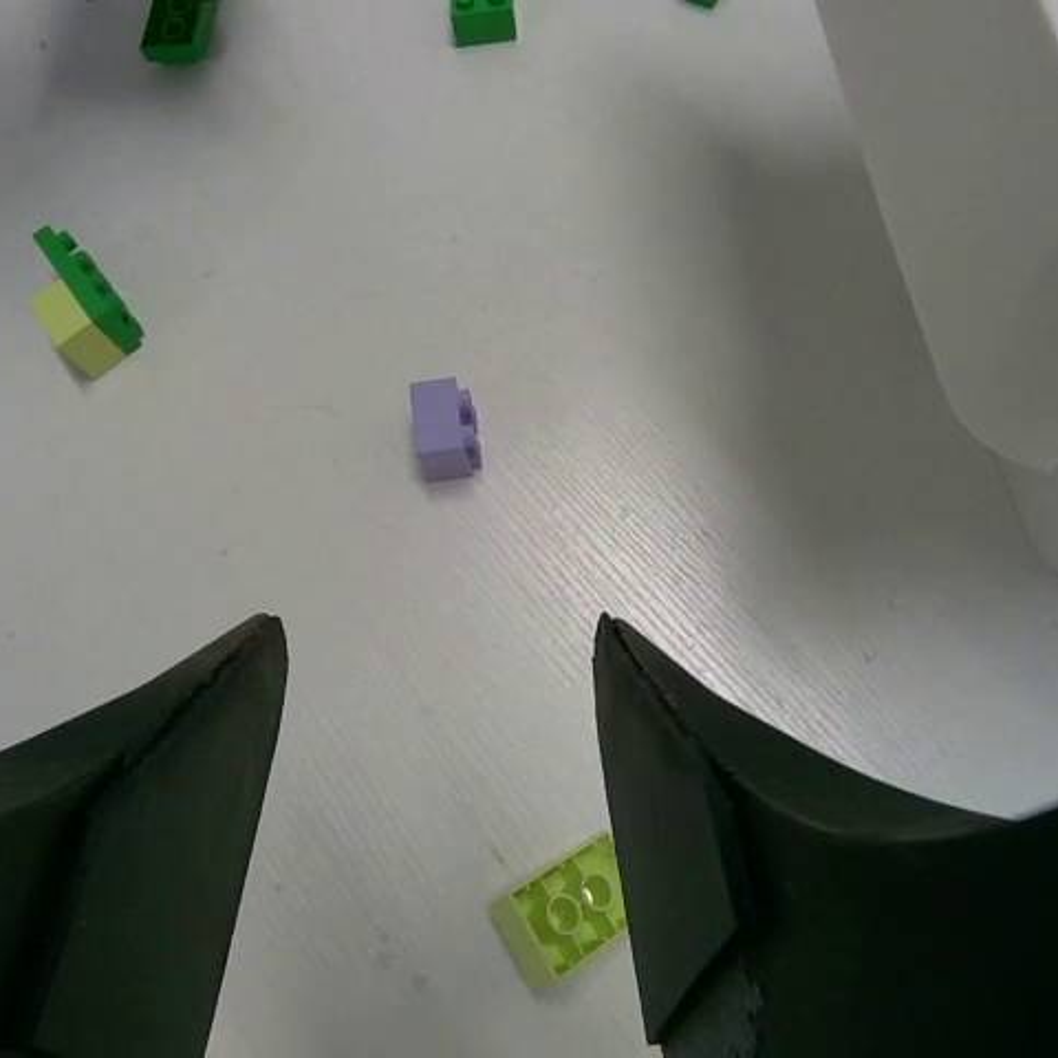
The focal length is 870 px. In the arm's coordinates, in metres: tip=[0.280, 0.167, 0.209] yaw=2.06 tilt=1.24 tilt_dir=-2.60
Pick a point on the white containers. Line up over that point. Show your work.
White containers: pixel (1003, 243)
Where the gripper would land: (523, 756)
Gap right in the image ≈ 0.106 m
Gap up in the image ≈ 0.074 m
Image right, in the arm's axes = (cos(yaw), sin(yaw)) = (cos(2.06), sin(2.06)) = (-0.470, 0.883)
Image up, in the arm's axes = (-sin(yaw), cos(yaw)) = (-0.883, -0.470)
Move = gap right × image right + gap up × image up = 0.106 × (-0.470, 0.883) + 0.074 × (-0.883, -0.470) = (-0.115, 0.059) m
New position = tip + move = (0.280, 0.167) + (-0.115, 0.059) = (0.165, 0.226) m
Distance to move = √((-0.115)² + 0.059²) = 0.129 m
Lined up before the move (within 0.02 m)? 0.129 ≥ 0.02, so no
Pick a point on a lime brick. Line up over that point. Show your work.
Lime brick: pixel (569, 909)
Where the gripper would land: (523, 756)
Gap right in the image ≈ 0.017 m
Gap up in the image ≈ -0.053 m
Image right, in the arm's axes = (cos(yaw), sin(yaw)) = (cos(2.06), sin(2.06)) = (-0.470, 0.883)
Image up, in the arm's axes = (-sin(yaw), cos(yaw)) = (-0.883, -0.470)
Move = gap right × image right + gap up × image up = 0.017 × (-0.470, 0.883) + (-0.053) × (-0.883, -0.470) = (0.039, 0.040) m
New position = tip + move = (0.280, 0.167) + (0.039, 0.040) = (0.319, 0.207) m
Distance to move = √(0.039² + 0.040²) = 0.056 m
Lined up before the move (within 0.02 m)? 0.056 ≥ 0.02, so no
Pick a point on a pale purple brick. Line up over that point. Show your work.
Pale purple brick: pixel (446, 426)
Where the gripper would land: (523, 756)
Gap right in the image ≈ -0.027 m
Gap up in the image ≈ 0.124 m
Image right, in the arm's axes = (cos(yaw), sin(yaw)) = (cos(2.06), sin(2.06)) = (-0.470, 0.883)
Image up, in the arm's axes = (-sin(yaw), cos(yaw)) = (-0.883, -0.470)
Move = gap right × image right + gap up × image up = -0.027 × (-0.470, 0.883) + 0.124 × (-0.883, -0.470) = (-0.097, -0.082) m
New position = tip + move = (0.280, 0.167) + (-0.097, -0.082) = (0.183, 0.085) m
Distance to move = √((-0.097)² + (-0.082)²) = 0.127 m
Lined up before the move (within 0.02 m)? 0.127 ≥ 0.02, so no
